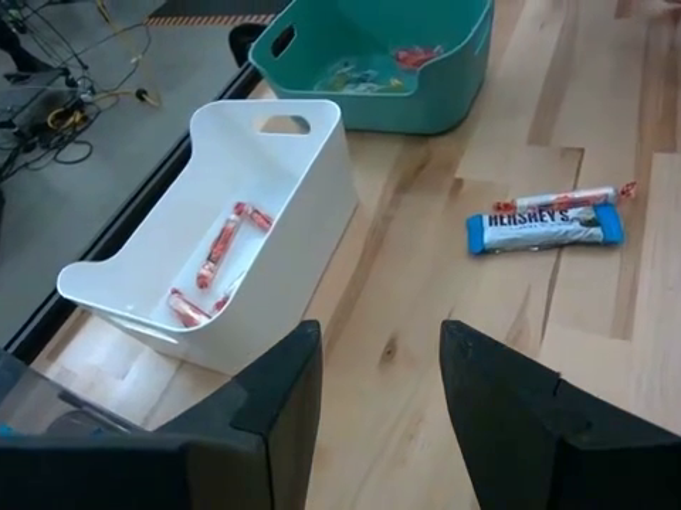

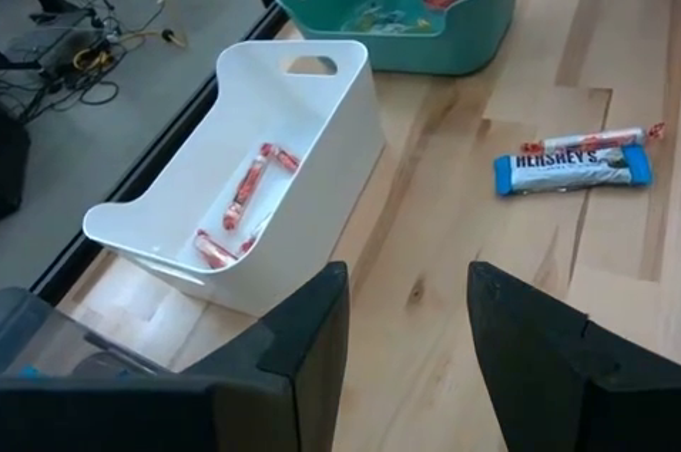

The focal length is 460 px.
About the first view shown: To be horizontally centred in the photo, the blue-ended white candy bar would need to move left.
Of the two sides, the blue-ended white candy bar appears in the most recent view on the right.
